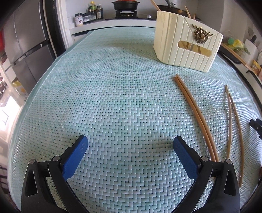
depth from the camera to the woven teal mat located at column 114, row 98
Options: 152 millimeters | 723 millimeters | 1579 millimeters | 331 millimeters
152 millimeters
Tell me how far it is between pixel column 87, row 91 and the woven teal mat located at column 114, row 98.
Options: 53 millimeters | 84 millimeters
53 millimeters
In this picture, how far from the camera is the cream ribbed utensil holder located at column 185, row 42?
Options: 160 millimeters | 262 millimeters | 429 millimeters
160 millimeters
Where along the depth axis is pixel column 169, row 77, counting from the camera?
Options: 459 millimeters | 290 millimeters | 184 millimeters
184 millimeters
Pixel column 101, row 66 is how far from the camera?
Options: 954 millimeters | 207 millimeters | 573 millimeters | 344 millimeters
207 millimeters
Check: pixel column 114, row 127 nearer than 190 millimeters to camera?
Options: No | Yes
Yes
